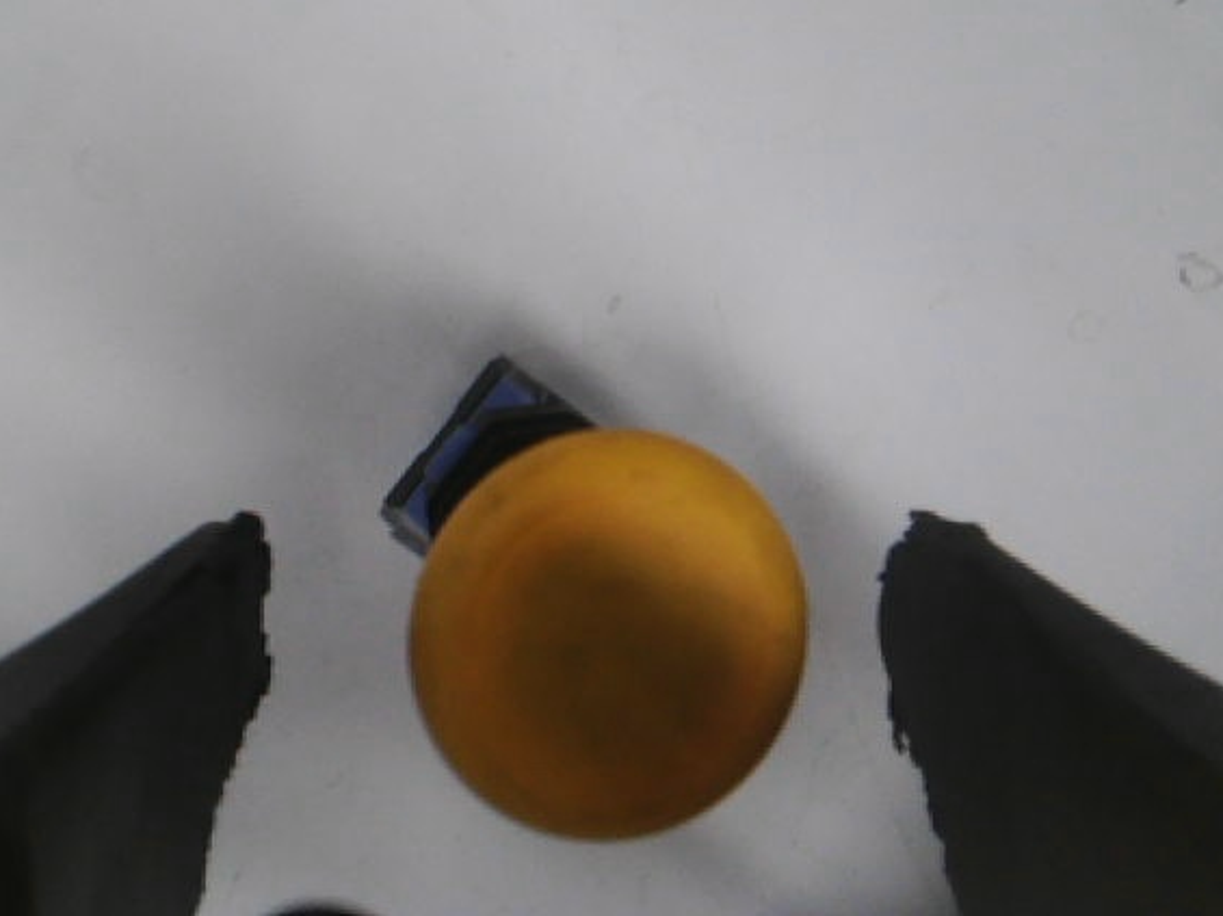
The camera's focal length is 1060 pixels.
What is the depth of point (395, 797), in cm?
17.6
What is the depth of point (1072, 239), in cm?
18.9
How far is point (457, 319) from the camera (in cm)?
17.3
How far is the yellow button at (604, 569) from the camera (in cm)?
9.8
